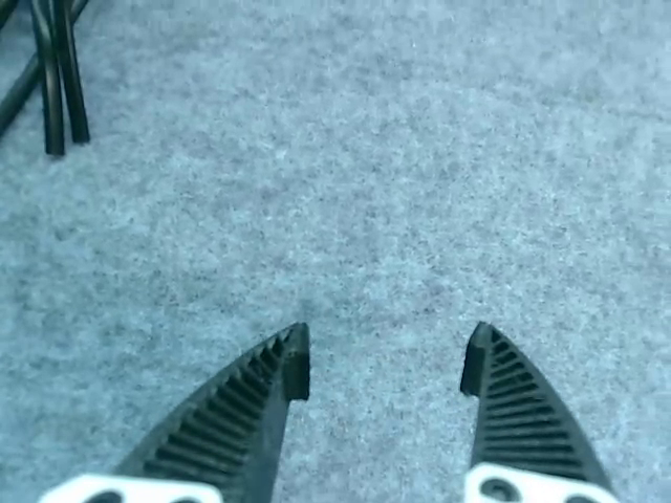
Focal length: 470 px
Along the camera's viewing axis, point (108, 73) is 16.1 cm out.
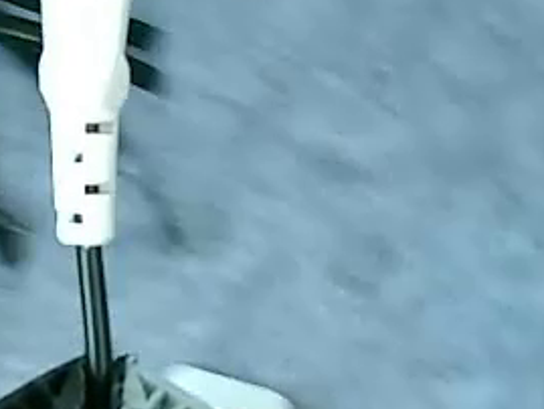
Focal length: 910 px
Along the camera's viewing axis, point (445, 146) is 21.3 cm out.
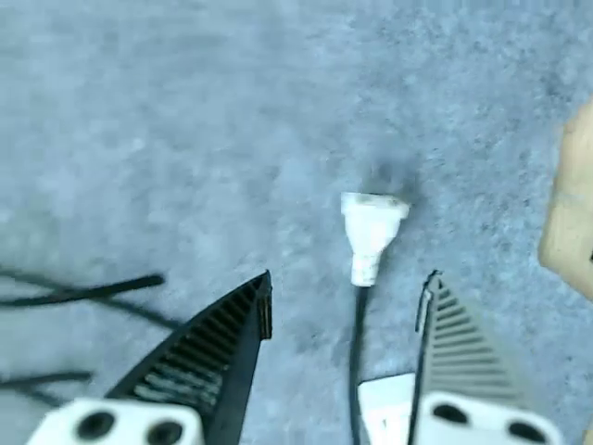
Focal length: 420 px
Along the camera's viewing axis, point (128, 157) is 18.6 cm out.
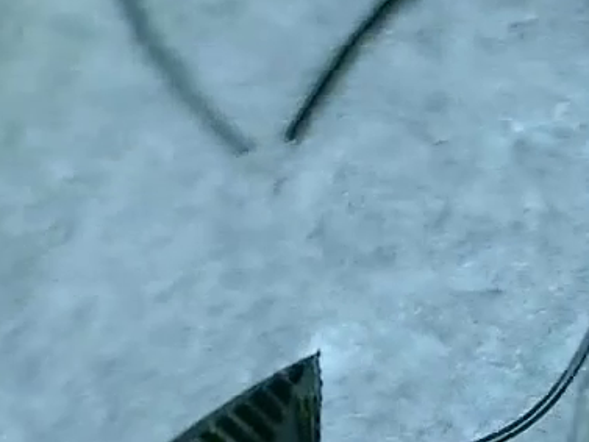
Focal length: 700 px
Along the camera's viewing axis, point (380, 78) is 23.8 cm out.
